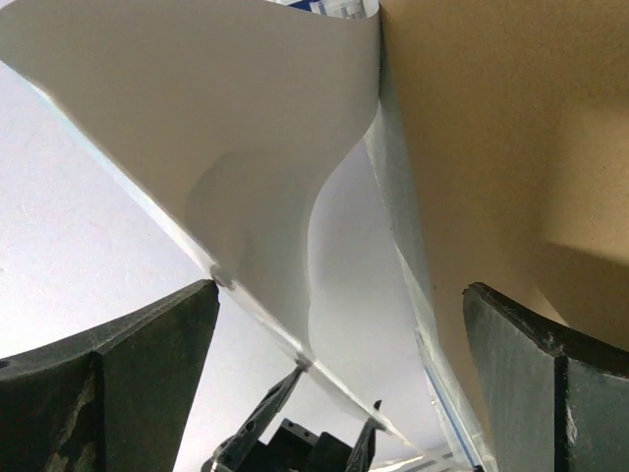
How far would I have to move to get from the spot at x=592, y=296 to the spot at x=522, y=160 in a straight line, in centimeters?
4.0 centimeters
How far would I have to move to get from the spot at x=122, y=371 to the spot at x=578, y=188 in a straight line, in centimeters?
10.6 centimeters
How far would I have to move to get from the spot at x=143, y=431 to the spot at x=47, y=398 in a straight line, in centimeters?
3.5 centimeters
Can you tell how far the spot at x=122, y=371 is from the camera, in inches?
3.6 inches
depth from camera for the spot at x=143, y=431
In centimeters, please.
10.1 centimeters
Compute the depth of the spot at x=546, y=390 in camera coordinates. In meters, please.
0.079 meters
